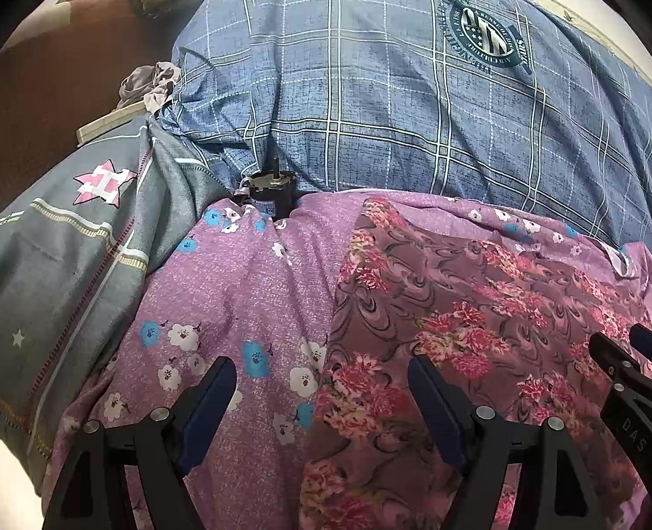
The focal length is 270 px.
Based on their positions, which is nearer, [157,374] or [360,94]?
[157,374]

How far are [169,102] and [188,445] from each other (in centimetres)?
50.4

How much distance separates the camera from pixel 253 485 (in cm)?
10.7

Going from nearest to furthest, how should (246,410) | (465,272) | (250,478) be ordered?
(250,478) → (246,410) → (465,272)

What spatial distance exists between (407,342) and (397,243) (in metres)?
0.10

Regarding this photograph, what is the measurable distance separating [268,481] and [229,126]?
41.2cm

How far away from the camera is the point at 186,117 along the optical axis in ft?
1.14

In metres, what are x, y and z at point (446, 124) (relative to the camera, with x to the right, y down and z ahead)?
(0.158, -0.187, 0.300)

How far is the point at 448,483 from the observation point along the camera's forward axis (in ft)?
0.32

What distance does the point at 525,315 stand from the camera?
0.572ft

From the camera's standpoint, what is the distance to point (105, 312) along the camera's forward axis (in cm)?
17.5

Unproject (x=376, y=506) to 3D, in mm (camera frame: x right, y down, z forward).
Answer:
(25, 112, 88)

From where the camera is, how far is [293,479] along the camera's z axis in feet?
0.36

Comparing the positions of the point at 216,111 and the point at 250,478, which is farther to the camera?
the point at 216,111

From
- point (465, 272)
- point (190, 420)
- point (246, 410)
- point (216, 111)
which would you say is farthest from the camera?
point (216, 111)

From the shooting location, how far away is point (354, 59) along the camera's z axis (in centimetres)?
29.6

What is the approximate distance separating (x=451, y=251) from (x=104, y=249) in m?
0.34

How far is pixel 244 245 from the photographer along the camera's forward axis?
0.26m

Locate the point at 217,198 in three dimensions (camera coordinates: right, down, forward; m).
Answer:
(-0.139, -0.088, 0.325)

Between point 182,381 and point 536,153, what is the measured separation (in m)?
0.48

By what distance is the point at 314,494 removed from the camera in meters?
0.09

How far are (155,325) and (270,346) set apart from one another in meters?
0.10
